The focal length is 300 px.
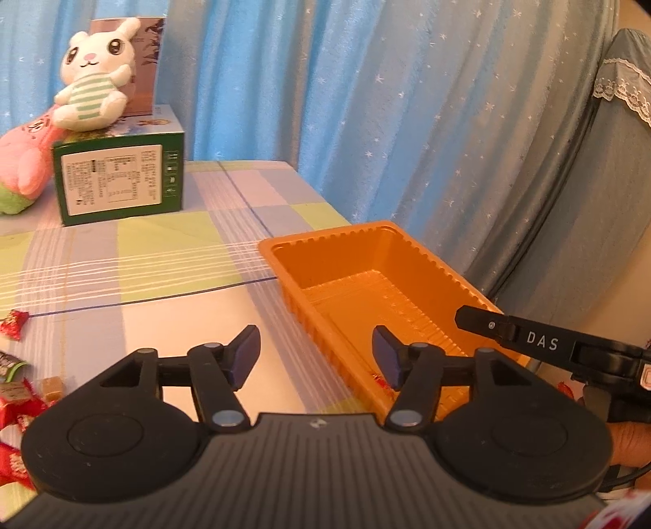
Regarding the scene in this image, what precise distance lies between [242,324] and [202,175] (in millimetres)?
382

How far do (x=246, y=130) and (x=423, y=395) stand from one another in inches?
30.99

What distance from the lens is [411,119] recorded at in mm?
769

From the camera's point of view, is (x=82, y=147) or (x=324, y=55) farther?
(x=324, y=55)

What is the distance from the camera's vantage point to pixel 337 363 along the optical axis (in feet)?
0.892

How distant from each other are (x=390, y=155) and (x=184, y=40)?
23.85 inches

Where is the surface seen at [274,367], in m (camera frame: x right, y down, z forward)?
(-0.041, 0.104, 0.276)

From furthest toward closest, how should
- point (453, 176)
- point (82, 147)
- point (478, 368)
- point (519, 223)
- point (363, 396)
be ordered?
point (519, 223) > point (453, 176) > point (82, 147) > point (363, 396) > point (478, 368)

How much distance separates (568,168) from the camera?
0.846 m

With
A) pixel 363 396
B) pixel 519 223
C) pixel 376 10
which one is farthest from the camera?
pixel 519 223

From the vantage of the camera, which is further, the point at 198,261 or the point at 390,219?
the point at 390,219

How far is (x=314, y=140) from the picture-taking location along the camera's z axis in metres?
0.778

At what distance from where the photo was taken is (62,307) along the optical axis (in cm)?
24.4

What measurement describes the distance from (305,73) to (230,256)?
0.462m

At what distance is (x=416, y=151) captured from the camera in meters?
0.861

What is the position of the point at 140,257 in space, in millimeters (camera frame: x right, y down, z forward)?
(-225, 0, 341)

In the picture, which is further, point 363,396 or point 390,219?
point 390,219

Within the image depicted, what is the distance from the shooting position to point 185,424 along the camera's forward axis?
0.178ft

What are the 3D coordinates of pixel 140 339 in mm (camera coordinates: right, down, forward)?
(-173, 80, 255)

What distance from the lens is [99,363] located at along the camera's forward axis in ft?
0.714

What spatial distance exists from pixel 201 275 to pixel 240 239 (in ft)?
0.309

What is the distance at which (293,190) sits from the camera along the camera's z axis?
59.9 centimetres

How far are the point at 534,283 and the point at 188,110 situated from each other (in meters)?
1.241
